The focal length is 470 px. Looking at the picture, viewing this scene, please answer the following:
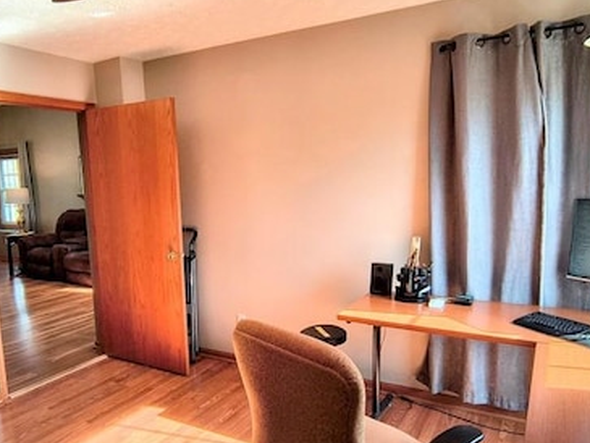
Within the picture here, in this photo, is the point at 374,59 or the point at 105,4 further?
the point at 374,59

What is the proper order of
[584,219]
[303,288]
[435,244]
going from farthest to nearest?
1. [303,288]
2. [435,244]
3. [584,219]

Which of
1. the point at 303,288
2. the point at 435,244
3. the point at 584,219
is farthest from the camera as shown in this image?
the point at 303,288

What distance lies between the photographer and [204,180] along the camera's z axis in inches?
146

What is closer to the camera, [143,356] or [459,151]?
[459,151]

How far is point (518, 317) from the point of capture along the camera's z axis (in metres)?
2.36

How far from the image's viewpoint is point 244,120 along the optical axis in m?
3.48

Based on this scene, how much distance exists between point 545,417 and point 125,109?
10.3 ft

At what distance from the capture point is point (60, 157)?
287 inches

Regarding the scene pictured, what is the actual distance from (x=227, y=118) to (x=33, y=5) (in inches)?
56.4

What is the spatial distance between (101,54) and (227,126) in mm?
1082

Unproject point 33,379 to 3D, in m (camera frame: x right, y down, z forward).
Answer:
(-1.97, 1.19, 3.35)

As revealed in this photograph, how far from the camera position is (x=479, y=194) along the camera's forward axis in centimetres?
273

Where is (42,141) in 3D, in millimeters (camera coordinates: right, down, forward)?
(-4062, -1271, 7405)

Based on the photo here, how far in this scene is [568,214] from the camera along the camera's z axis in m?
2.56

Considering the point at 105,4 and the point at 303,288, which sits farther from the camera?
the point at 303,288

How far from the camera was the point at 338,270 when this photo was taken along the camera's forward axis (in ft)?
10.6

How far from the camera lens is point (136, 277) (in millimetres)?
3544

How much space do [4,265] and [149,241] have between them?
18.5 ft

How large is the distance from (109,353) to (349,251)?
2.21 metres

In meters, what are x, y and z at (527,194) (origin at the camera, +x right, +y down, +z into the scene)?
(1.22, -0.13, 2.61)

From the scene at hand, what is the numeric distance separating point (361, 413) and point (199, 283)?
2871 millimetres

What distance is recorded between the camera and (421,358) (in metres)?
3.04
